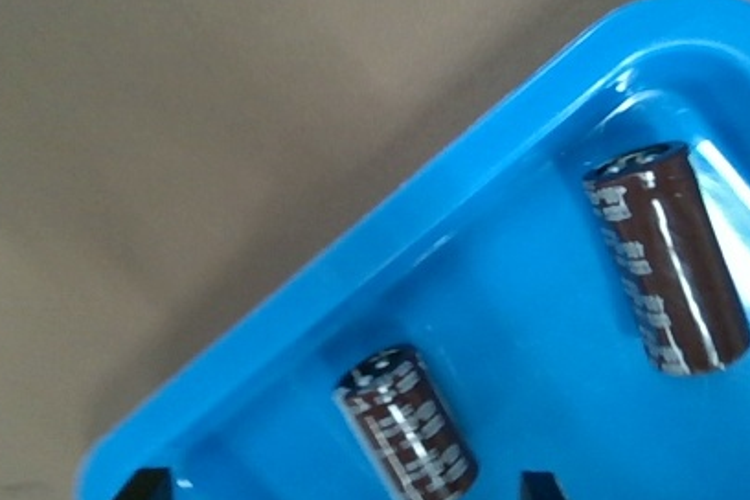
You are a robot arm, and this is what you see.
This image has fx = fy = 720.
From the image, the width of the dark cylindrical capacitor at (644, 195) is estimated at 2.7 centimeters.
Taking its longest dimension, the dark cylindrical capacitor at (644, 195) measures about 6.5 centimeters.
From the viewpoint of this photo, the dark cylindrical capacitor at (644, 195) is 19.1 centimeters away.
